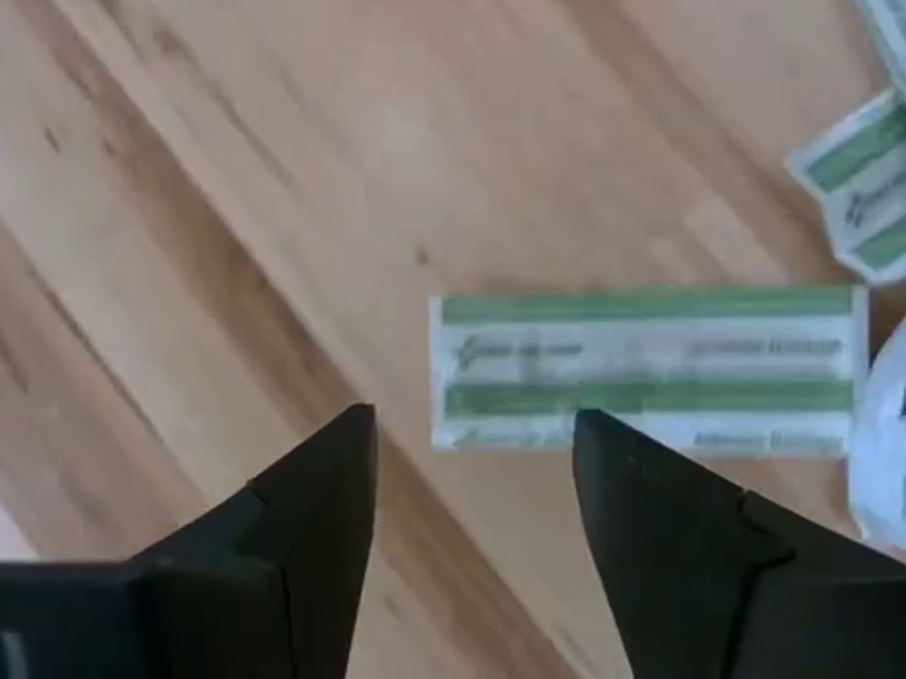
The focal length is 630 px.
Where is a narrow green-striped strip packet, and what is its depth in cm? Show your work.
Position in the image: (648, 369)
Edges: (431, 371), (864, 371)
Apparent span = 864 - 431 = 433 px
True span ~ 8.7 cm
Depth = focal length * true span / apparent span = 630 * 8.7 / 433 = 12.7 cm
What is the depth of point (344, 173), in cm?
14.0
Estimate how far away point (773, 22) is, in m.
0.129
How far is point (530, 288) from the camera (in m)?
0.135
